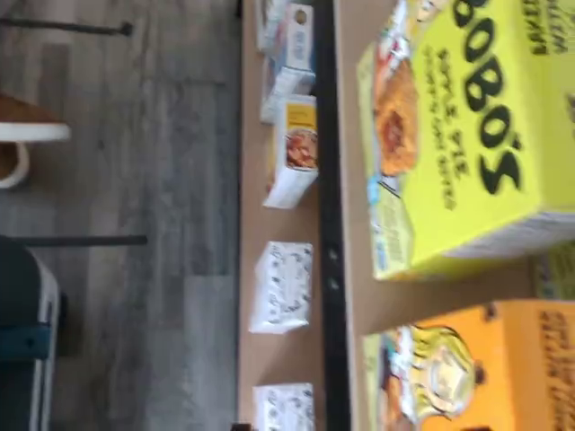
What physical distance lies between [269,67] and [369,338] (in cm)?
80.6

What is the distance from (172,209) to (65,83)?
1.128 feet

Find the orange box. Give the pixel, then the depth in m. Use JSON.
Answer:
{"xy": [475, 368], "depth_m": 0.193}

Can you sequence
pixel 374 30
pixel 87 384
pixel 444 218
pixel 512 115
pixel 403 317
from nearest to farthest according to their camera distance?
pixel 512 115 → pixel 444 218 → pixel 403 317 → pixel 374 30 → pixel 87 384

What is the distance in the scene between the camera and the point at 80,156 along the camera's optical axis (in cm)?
106.8

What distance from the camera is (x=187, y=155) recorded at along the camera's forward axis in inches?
43.65

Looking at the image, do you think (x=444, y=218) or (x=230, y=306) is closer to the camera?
(x=444, y=218)

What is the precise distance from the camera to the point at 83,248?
101.6 cm

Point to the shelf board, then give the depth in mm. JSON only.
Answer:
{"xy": [352, 270], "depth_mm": 333}

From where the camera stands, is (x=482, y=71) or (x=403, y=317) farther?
(x=403, y=317)

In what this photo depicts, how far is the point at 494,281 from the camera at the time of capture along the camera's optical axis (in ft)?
1.140

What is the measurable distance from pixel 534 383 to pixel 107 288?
3.049 ft

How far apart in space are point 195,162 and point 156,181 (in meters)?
0.088

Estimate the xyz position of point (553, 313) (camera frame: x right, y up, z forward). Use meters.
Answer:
(0.087, -0.030, 0.184)

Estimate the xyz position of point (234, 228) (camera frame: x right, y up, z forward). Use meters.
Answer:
(-0.123, -0.006, 1.085)

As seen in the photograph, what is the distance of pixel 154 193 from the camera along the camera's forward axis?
3.516ft

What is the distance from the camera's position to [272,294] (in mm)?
793

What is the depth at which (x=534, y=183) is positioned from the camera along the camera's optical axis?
200 mm

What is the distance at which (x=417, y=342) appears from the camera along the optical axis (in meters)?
0.244
